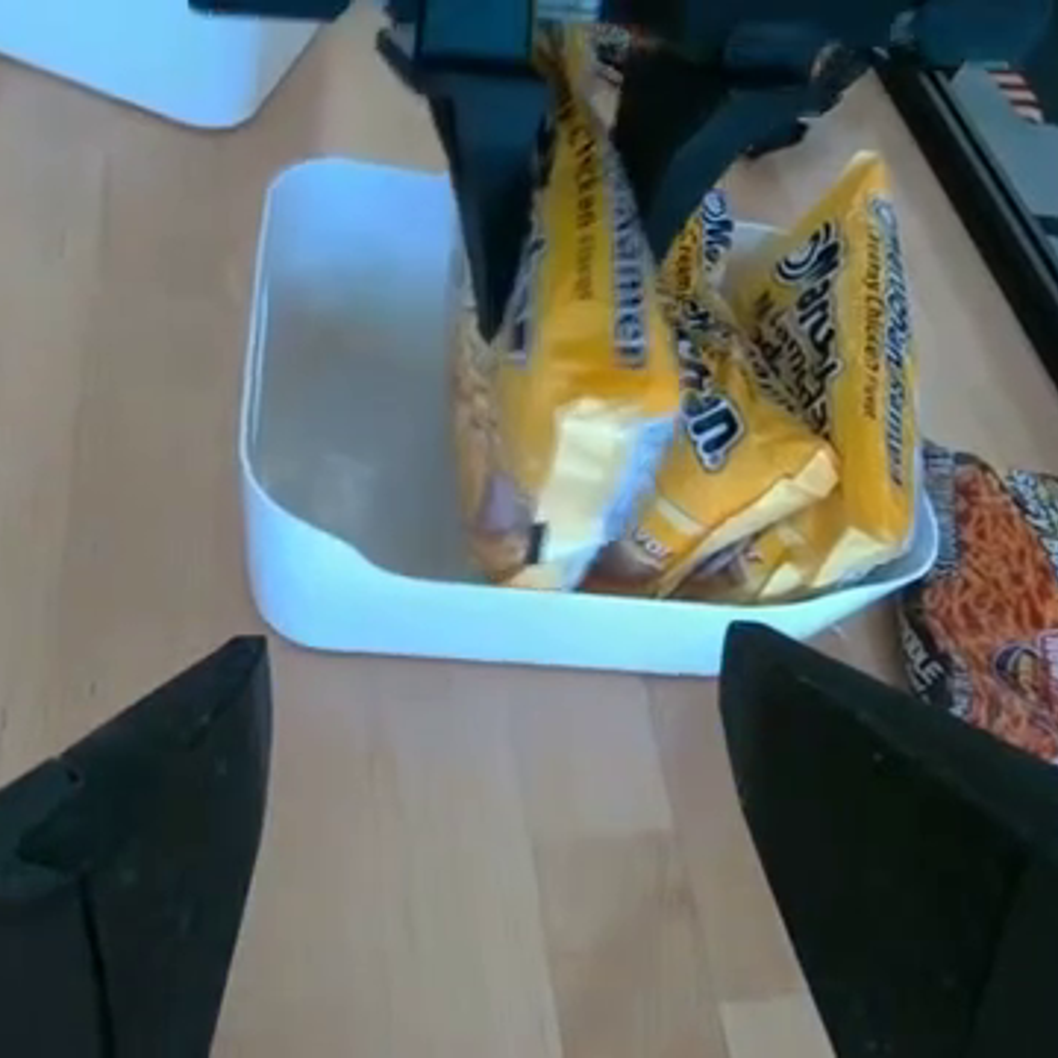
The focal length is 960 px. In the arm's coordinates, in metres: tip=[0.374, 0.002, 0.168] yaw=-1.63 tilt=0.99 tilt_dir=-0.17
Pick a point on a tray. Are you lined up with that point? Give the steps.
Tray: pixel (342, 559)
Going straight down, the gripper lands at: (325, 980)
Gap right in the image: about -0.006 m
Gap up in the image: about 0.087 m
Image right, in the arm's axes = (cos(yaw), sin(yaw)) = (cos(-1.63), sin(-1.63)) = (-0.059, -0.998)
Image up, in the arm's axes = (-sin(yaw), cos(yaw)) = (0.998, -0.059)
Move = gap right * image right + gap up * image up = -0.006 * (-0.059, -0.998) + 0.087 * (0.998, -0.059) = (0.087, 0.001) m
Target = tip + move = (0.374, 0.002) + (0.087, 0.001) = (0.461, 0.003) m
Length of the move = sqrt(0.087^2 + 0.001^2) = 0.087 m
Lined up (within 0.02 m)? 0.087 >= 0.02, so no
